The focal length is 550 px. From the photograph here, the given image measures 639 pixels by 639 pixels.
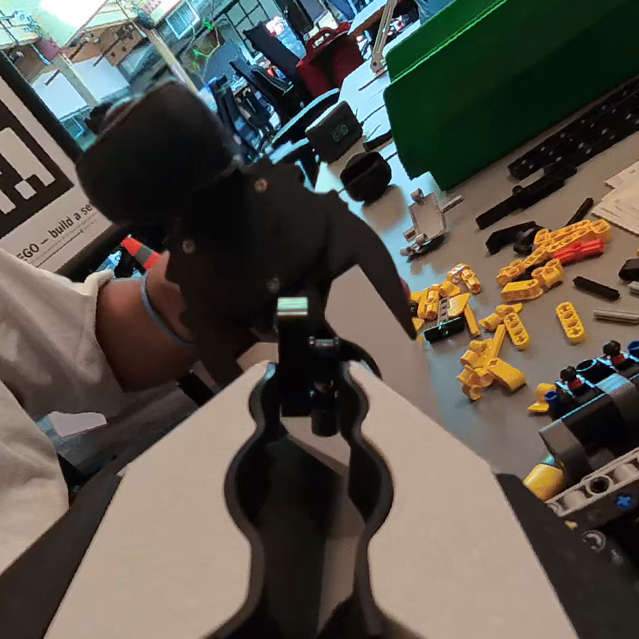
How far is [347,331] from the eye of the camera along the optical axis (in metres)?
0.24

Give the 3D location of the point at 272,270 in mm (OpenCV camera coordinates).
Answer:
(-20, -18, 242)

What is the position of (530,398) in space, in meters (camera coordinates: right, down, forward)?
(0.096, 0.038, 0.249)

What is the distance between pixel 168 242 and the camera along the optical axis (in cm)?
25.5

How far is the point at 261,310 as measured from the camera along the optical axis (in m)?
0.24

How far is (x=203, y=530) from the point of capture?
79 millimetres

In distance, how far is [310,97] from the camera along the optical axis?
3.23 m

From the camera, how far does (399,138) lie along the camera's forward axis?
1.649ft

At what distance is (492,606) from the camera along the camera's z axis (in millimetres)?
66

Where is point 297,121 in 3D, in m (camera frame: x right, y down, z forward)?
(-0.064, -0.521, 1.661)

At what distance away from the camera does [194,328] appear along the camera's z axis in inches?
9.87

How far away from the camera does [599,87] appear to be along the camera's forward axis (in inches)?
18.87
